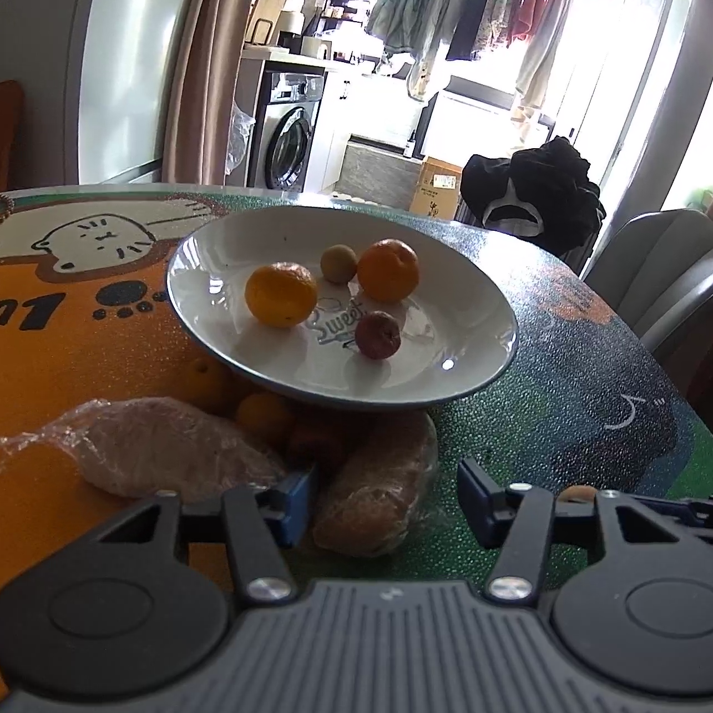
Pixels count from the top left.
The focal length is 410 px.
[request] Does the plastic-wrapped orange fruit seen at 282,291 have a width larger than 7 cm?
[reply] No.
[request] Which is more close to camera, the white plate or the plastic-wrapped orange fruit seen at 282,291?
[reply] The plastic-wrapped orange fruit.
